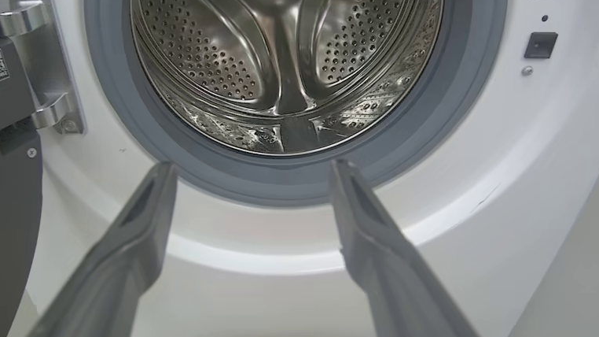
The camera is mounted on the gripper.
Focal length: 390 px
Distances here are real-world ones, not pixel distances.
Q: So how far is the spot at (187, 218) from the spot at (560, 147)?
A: ~37.4 centimetres
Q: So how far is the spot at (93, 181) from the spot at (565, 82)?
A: ~44.9 centimetres
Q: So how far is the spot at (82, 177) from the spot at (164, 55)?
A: ~40.2 centimetres
